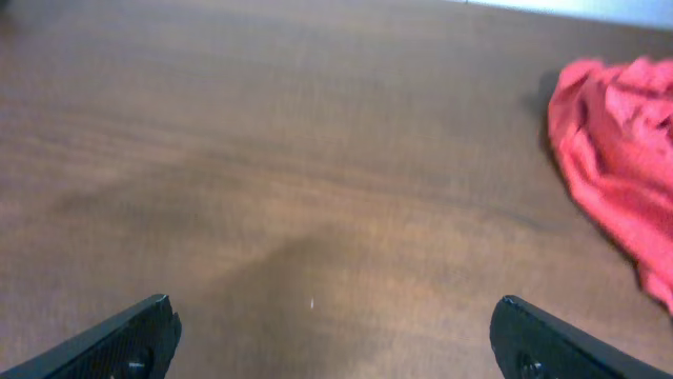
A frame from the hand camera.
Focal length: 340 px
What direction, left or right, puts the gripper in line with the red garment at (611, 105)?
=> right
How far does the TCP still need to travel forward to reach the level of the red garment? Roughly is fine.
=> around 20 cm
